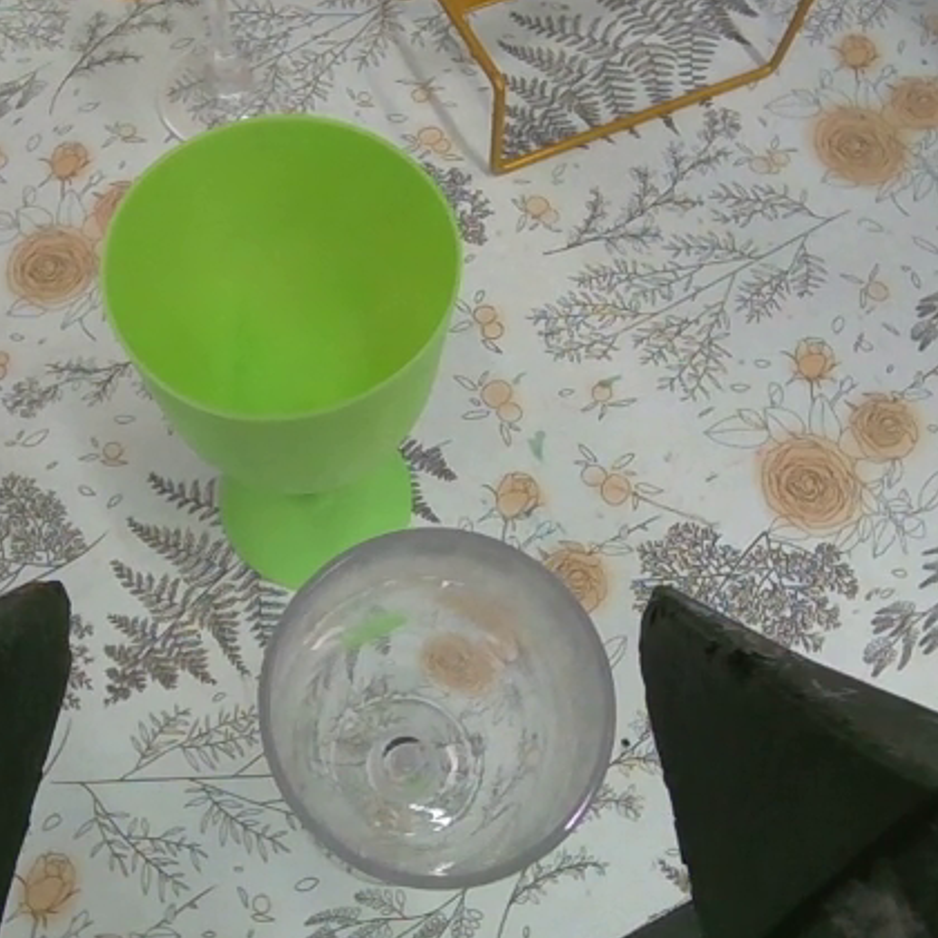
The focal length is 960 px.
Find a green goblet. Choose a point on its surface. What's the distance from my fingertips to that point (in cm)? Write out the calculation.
Where the fingertips would meet: pixel (347, 602), depth ≈ 14.9 cm
Green goblet: pixel (282, 269), depth ≈ 27.8 cm
Forward = object depth − fingertip depth = 27.8 − 14.9 = 12.9 cm
Right of the fingertips ≈ -2.1 cm
Down from the fingertips ≈ -8.0 cm
Distance = √(forward² + right² + down²) = √(12.9² + (-2.1)² + (-8.0)²) = 15.3 cm
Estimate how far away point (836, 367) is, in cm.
39.6
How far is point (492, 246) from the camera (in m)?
0.417
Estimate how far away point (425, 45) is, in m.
0.457
